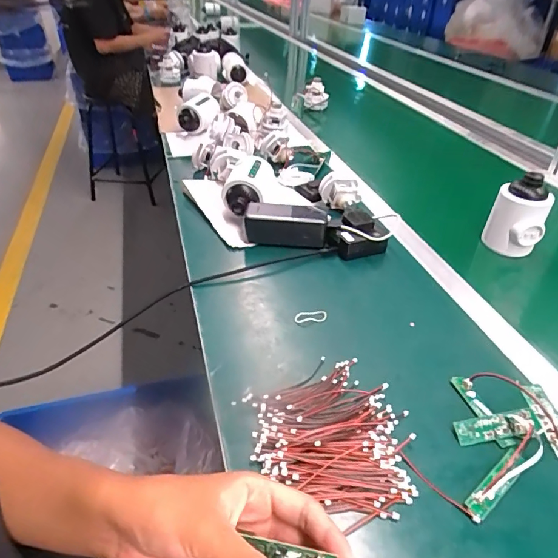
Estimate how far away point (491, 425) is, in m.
0.406
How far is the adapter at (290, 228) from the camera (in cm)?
66.2
